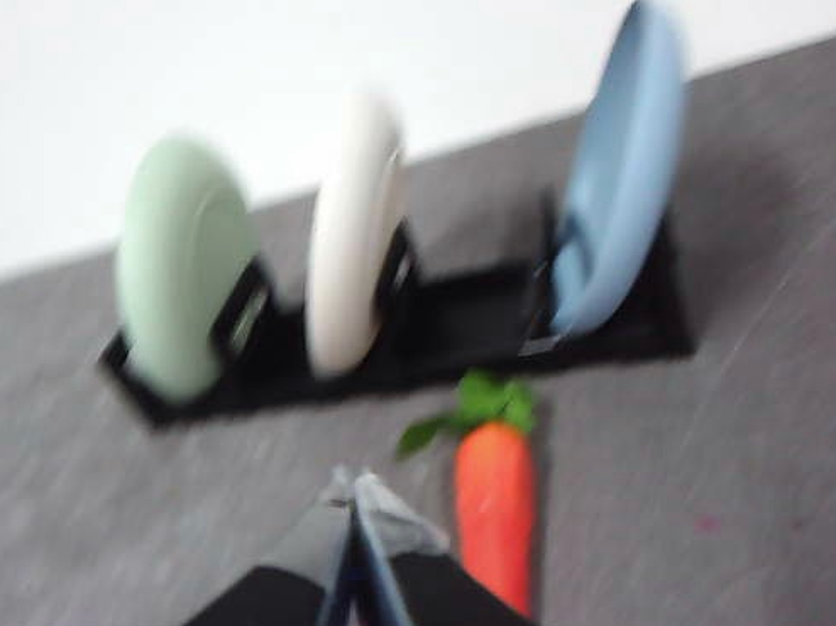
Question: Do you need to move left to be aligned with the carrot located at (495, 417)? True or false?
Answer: False

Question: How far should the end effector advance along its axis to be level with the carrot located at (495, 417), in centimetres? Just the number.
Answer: 27.3

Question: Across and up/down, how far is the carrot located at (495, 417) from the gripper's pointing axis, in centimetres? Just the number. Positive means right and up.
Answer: (8.0, -12.0)

